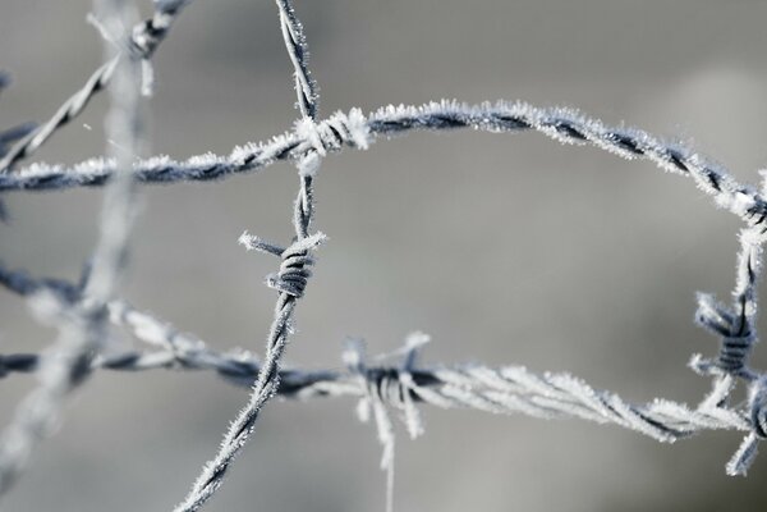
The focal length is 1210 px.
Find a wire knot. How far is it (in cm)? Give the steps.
Pixel: (289, 263)
Endpoints: (239, 237), (311, 274)
Size in the image = √((311 - 239)² + (274 - 237)²) = 81 px
True size ≈ 2.5 cm
Depth = focal length · true size / size in the image = 1210 · 2.5 / 81 = 37.3 cm
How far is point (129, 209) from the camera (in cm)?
32.8
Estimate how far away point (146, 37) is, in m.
0.367
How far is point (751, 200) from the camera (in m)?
0.373
